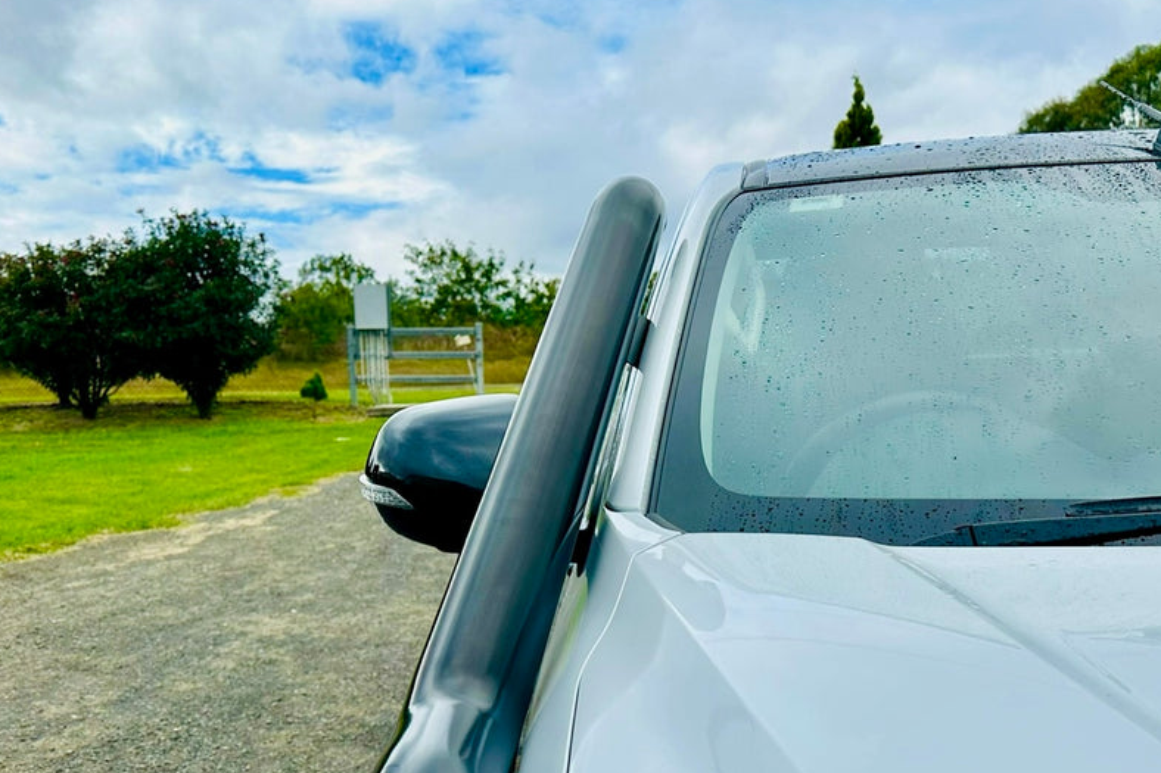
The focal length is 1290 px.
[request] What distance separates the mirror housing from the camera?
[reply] 168 centimetres
